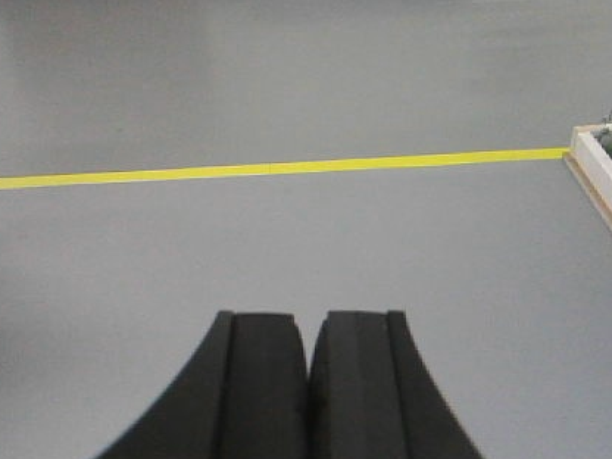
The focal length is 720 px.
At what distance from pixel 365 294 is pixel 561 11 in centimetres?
179.2

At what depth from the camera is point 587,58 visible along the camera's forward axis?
236.8 cm

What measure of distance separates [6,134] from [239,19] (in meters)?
1.093

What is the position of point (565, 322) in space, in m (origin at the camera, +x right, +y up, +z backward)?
(0.485, -0.174, -1.379)

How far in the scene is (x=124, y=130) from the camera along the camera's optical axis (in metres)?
2.145

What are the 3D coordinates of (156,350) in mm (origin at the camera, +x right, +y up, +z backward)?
(-281, -227, -1396)

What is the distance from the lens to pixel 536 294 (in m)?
1.446

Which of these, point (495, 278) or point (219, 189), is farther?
point (219, 189)

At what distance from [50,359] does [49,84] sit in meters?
1.339

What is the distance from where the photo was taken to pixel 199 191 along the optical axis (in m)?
1.834

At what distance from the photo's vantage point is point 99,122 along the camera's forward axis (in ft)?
7.193

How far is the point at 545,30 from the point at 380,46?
0.605m

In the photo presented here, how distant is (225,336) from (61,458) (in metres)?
1.208

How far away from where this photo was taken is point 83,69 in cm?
254.5

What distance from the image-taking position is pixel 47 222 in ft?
5.797

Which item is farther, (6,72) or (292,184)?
(6,72)

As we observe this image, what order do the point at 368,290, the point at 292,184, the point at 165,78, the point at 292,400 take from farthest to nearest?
the point at 165,78, the point at 292,184, the point at 368,290, the point at 292,400

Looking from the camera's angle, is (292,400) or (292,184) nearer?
(292,400)

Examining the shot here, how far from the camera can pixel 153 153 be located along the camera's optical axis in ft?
6.610

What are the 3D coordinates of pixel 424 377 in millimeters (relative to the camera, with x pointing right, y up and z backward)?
(19, -23, -117)

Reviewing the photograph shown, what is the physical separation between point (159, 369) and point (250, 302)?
22.3cm

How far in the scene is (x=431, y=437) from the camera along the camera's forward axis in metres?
0.098

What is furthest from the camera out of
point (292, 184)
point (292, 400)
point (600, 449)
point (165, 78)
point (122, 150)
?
point (165, 78)
